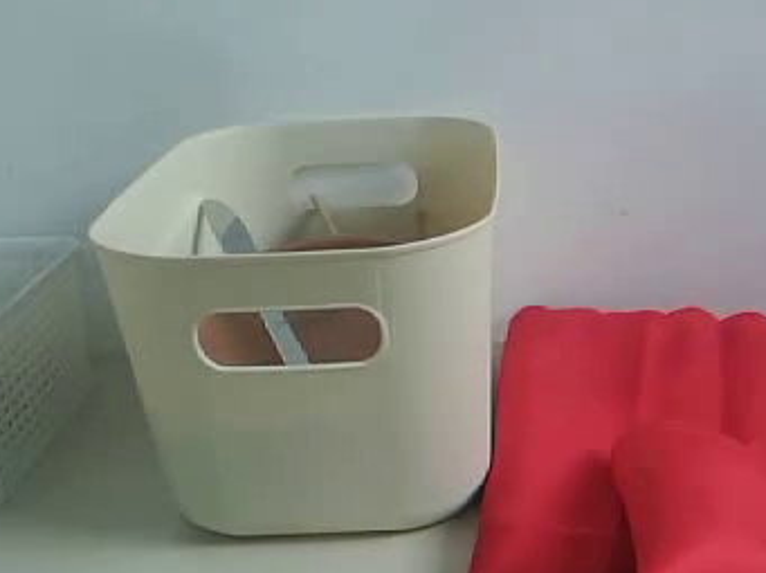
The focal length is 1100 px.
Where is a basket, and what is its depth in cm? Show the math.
Location: (315, 446)
Opposite edges: (122, 332), (488, 322)
Apparent size = √((488 − 122)² + (332 − 322)²) = 366 px
Real size ≈ 15.6 cm
Distance from the camera = focal length × real size / apparent size = 1100 × 15.6 / 366 = 46.9 cm
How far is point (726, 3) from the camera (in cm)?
61.7
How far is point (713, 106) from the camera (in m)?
0.646
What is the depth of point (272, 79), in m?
0.643
